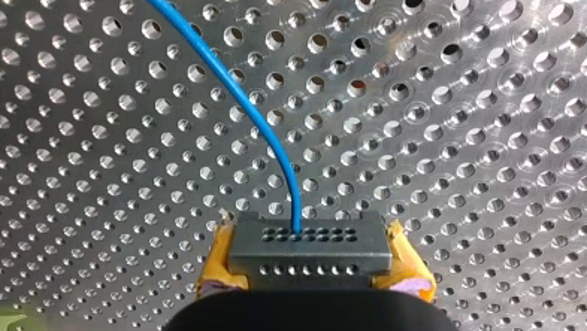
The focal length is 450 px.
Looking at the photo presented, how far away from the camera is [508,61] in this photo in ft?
0.66

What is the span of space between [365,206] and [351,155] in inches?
1.38

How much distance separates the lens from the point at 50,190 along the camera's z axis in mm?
288

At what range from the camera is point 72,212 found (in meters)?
0.30

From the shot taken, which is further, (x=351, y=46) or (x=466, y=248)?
(x=466, y=248)

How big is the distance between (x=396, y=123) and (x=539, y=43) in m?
0.07

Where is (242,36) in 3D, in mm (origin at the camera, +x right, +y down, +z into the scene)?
(-24, -61, 215)

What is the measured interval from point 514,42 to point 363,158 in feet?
0.29

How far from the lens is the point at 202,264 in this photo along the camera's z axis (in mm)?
304

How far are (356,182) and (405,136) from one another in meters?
0.04

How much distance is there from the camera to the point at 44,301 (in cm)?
35.6

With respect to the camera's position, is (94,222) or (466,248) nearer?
(466,248)

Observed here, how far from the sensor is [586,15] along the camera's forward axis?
18.6 cm

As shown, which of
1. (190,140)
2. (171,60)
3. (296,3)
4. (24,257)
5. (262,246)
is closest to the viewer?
(262,246)

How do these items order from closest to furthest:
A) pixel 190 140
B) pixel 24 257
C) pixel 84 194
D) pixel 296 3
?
pixel 296 3
pixel 190 140
pixel 84 194
pixel 24 257

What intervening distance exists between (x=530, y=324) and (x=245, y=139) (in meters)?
0.22

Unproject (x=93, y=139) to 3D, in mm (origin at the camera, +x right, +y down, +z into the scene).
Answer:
(-114, -15, 261)

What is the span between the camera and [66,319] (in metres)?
0.36

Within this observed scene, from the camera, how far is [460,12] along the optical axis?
193mm

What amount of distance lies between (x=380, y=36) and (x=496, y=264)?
155 mm

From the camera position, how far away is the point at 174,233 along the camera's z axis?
0.29 m

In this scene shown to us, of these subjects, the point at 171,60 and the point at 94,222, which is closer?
the point at 171,60

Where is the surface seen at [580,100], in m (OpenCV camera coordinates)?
(0.131, -0.030, 0.205)
